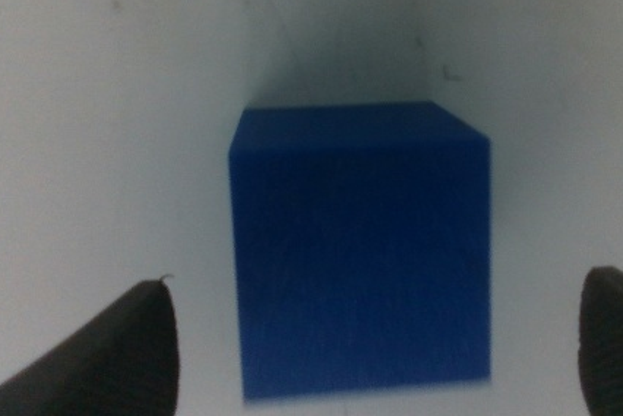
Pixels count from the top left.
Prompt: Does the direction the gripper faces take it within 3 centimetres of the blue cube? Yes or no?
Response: Yes.

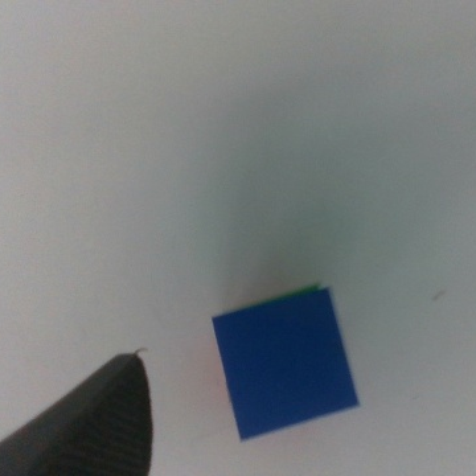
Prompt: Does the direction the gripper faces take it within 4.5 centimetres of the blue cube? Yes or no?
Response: No.

